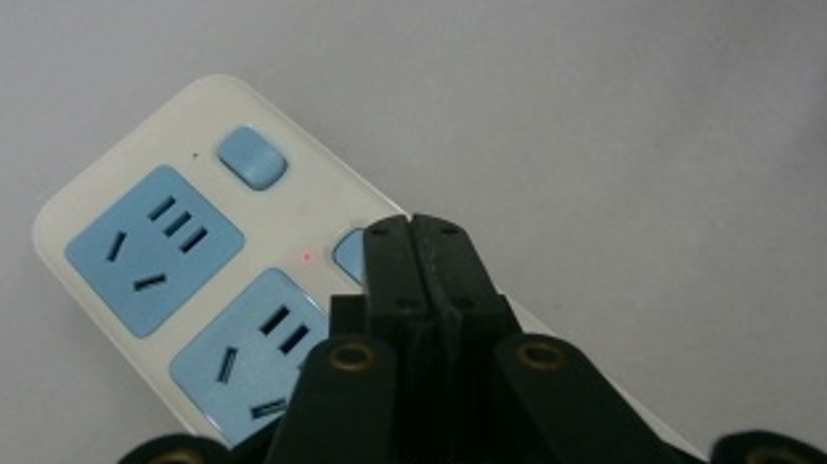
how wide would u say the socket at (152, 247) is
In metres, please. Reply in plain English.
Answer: The socket at (152, 247) measures 0.033 metres across.
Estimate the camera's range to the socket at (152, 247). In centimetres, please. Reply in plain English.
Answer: The socket at (152, 247) lies at roughly 14.2 centimetres from the camera.
